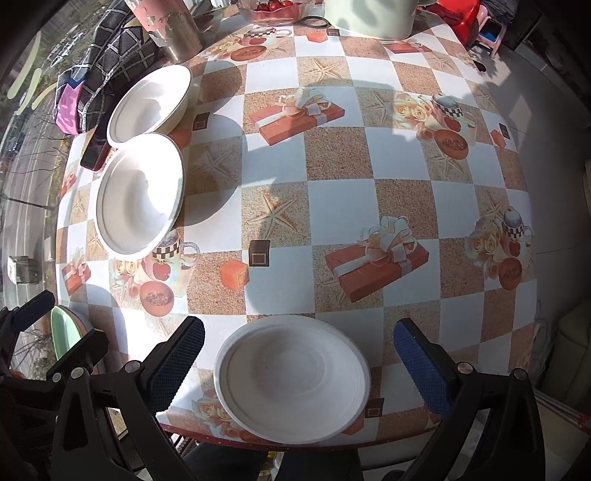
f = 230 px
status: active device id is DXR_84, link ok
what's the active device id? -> the active device id is DXR_84.
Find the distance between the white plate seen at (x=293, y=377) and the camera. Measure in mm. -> 206 millimetres
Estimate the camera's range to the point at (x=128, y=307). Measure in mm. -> 227 millimetres
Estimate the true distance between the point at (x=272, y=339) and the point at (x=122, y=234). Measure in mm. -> 206 millimetres
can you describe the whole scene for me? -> a table is covered with a tan and white checkered cloth printed with starfish, gift boxes and cups. white bowls sit on it, with a container of red items and other things along the far edge. sunlight comes in from the left, and black gripper jaws reach in from the bottom corners.
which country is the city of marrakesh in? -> morocco
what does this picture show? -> a table with a checkered, patterned tablecloth and several white bowls on it, seen from above between two dark gripper jaws.
